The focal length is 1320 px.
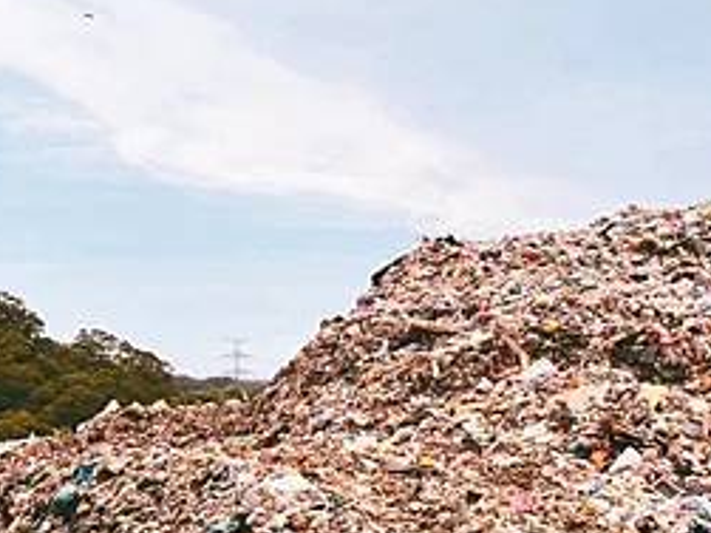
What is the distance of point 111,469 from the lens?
11.7 metres

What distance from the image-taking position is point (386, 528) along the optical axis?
971 cm

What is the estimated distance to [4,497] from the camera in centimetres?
1271

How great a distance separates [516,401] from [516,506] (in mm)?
2053

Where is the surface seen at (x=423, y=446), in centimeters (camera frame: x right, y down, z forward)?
(60, 160, 1164)

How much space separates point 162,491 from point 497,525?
2947 mm

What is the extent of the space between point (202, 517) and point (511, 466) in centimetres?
258

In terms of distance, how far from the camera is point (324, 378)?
14709 millimetres

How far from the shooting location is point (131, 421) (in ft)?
51.4

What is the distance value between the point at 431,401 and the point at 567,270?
3.31 metres

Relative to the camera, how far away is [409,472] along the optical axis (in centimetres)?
1102

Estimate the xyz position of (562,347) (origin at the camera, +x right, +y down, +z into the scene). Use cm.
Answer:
(207, 81, 1309)

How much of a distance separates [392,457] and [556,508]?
1.80 m

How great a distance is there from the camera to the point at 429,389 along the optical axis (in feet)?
43.0

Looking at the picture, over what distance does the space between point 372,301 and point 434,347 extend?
2.36 metres

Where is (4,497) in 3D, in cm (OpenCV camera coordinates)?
(-336, 222, 1271)

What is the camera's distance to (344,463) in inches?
445

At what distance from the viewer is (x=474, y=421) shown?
11.9 m
